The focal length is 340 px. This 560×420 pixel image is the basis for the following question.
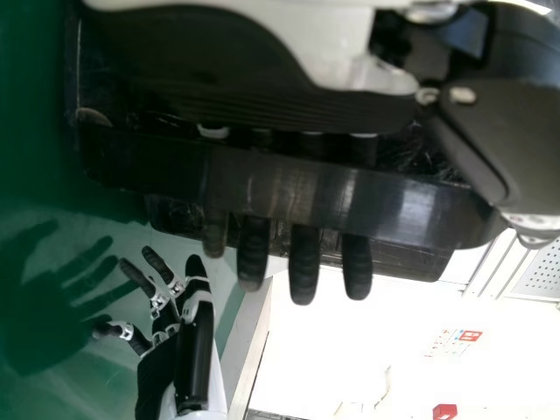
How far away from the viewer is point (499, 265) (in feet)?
2.001

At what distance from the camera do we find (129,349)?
27.8 cm

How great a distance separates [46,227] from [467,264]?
69.9cm

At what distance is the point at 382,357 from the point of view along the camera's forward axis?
0.845m

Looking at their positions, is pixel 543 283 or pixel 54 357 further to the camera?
pixel 543 283

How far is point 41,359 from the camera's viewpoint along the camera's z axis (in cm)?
16.7

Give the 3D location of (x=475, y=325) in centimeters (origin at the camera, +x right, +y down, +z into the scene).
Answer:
(46.1, 30.3, 73.3)

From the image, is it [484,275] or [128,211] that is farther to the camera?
[484,275]

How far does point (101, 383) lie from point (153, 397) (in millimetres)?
84

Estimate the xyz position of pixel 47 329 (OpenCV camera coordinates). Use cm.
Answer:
(-14.9, 7.9, 17.2)

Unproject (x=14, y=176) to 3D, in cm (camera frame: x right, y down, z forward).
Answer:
(-13.4, -1.3, 13.5)

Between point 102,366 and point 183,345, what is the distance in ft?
0.379

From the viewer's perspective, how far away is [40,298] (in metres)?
0.165

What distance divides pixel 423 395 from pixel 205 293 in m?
0.961

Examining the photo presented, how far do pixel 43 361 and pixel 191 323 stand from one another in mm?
104

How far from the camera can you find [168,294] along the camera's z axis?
251 mm

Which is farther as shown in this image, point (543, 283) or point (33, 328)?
point (543, 283)

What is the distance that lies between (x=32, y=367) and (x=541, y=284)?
85.7cm

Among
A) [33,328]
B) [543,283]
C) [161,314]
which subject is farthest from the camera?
[543,283]

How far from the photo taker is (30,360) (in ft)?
0.512

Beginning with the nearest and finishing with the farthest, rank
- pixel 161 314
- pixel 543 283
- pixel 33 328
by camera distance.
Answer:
pixel 33 328 → pixel 161 314 → pixel 543 283

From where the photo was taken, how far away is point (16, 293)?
0.476ft

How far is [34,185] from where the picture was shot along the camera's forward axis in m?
0.150
